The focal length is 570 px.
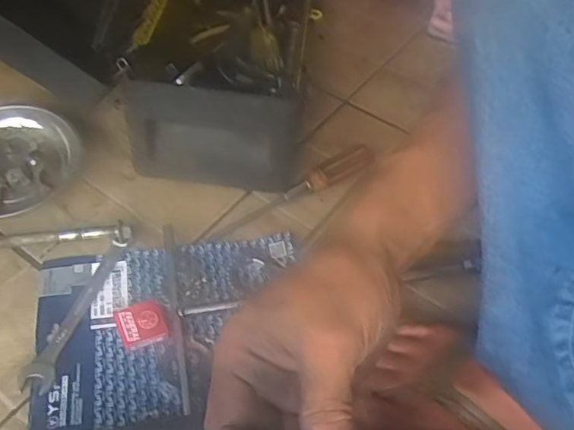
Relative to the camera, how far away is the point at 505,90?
0.23 meters

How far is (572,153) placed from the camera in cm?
22.5

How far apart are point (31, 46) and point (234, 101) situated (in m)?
0.18

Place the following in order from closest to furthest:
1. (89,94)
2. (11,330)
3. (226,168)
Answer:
(11,330) < (89,94) < (226,168)

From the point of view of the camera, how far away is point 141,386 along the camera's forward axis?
46.1 cm

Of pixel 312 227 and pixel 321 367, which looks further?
pixel 312 227

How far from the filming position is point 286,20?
2.631 ft

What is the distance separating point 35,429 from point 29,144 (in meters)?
0.29

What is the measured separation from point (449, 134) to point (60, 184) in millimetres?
400

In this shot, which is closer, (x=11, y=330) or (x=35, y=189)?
(x=11, y=330)

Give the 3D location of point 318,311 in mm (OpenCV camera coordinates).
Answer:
(14, 43, 254)

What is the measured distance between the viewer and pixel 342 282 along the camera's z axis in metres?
0.26

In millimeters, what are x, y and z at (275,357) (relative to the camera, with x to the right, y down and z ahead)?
(-5, 66, 265)

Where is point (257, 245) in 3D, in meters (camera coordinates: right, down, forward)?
(-0.029, 0.030, 0.563)

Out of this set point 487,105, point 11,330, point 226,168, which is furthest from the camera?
point 226,168

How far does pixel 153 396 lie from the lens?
456 millimetres

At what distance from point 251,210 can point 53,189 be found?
0.20 meters

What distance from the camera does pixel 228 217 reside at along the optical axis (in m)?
0.59

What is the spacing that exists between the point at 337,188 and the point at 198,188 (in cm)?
15.1

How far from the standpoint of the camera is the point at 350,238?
0.940 feet

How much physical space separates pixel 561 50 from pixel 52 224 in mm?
482

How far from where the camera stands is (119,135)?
649 mm

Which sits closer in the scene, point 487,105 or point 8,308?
point 487,105
